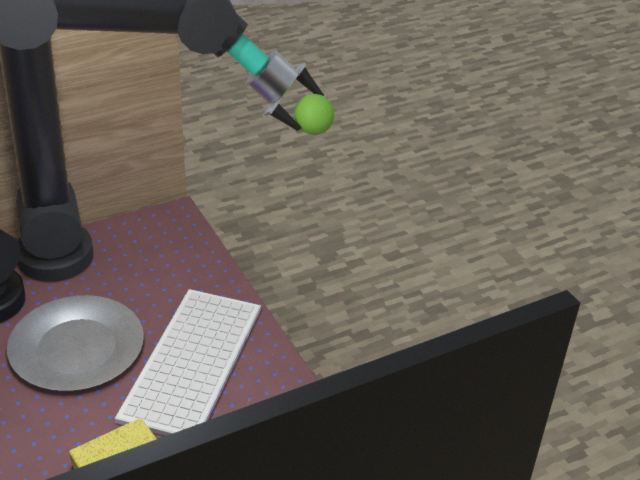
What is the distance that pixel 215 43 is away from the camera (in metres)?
1.65

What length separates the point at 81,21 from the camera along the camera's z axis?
59.38 inches

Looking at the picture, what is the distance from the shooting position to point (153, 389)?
1.53 metres

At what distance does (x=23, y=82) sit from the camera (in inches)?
59.63

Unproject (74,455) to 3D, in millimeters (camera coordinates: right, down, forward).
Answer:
(-345, 303, 1406)

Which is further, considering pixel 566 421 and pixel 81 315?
pixel 566 421

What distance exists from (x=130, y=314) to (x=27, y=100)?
0.38 meters

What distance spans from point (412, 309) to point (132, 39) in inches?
62.25

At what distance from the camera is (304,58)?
4.26 meters

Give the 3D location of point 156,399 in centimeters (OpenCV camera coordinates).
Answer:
(-24.9, 24.2, 152.2)

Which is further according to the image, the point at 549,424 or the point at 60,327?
the point at 549,424

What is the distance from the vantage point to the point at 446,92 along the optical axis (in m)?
4.09

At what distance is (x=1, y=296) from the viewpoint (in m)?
1.65

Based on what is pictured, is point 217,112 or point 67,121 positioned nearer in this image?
point 67,121

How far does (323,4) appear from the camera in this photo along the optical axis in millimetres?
4659

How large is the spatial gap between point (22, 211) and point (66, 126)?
0.19 metres

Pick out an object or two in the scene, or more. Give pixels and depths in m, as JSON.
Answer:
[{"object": "keyboard", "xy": [190, 363], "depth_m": 1.579}]

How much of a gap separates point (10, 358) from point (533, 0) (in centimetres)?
378.9
